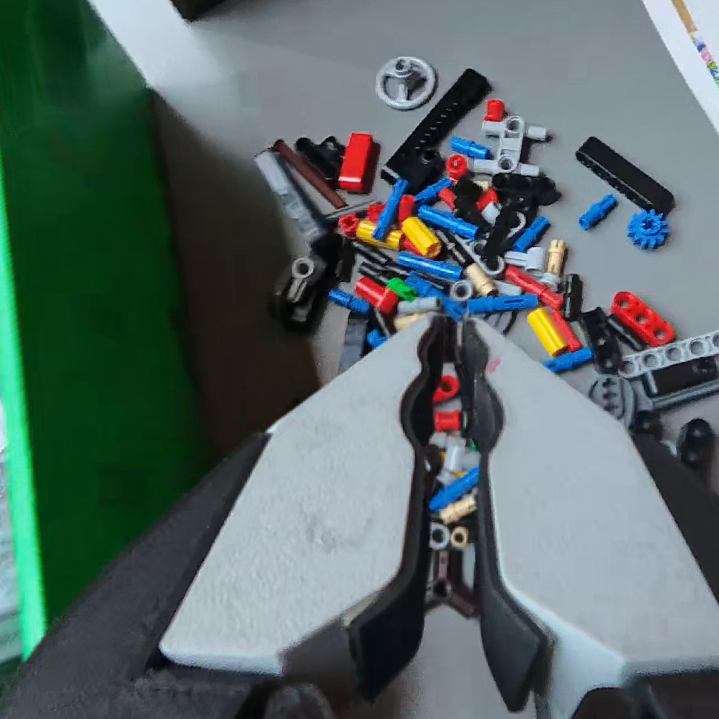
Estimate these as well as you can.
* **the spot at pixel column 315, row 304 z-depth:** 22.5 cm
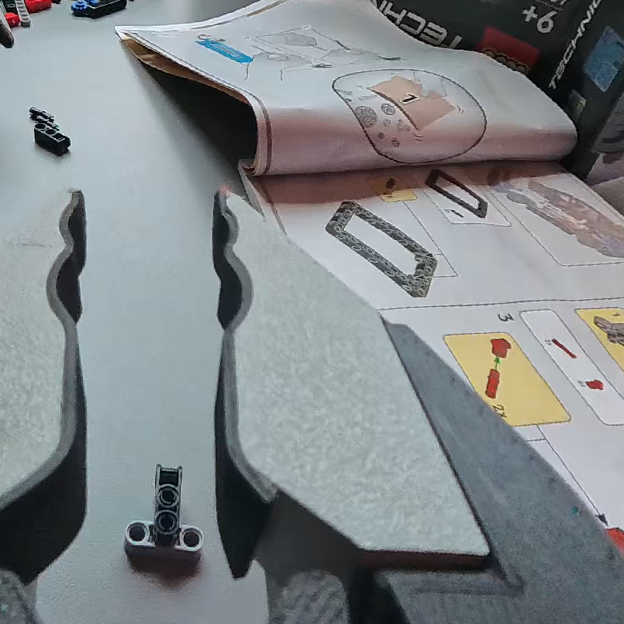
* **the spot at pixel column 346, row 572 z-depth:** 6.9 cm
